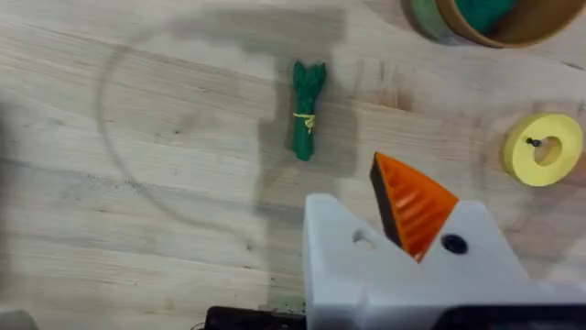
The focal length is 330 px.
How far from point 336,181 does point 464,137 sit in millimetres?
165

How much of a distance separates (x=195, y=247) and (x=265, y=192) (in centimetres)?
10.4

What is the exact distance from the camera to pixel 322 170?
39.1 cm

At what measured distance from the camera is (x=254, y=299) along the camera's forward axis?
41.0 centimetres

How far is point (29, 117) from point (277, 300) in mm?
342

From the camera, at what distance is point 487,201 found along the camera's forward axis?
16.55 inches

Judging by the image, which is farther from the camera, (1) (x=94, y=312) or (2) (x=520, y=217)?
(2) (x=520, y=217)

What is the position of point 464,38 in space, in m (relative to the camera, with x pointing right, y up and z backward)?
(0.172, 0.128, -0.329)

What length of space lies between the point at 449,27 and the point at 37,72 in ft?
1.360

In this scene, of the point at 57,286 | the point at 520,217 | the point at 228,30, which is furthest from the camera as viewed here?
the point at 520,217

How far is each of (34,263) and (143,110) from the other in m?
0.213

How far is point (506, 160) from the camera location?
40.8cm

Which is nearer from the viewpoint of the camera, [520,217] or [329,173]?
[329,173]

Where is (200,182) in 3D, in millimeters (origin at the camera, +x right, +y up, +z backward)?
(-102, -16, -377)

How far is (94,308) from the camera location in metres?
0.391

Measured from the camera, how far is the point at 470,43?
0.347 m

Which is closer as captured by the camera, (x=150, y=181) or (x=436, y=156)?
(x=150, y=181)

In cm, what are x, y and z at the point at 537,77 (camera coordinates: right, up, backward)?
(29.5, 10.9, -39.8)

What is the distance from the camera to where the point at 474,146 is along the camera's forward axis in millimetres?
406

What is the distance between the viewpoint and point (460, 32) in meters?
0.317

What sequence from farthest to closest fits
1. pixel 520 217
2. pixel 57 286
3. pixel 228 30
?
pixel 520 217 → pixel 57 286 → pixel 228 30

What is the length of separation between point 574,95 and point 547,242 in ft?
0.621

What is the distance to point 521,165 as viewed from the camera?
401mm
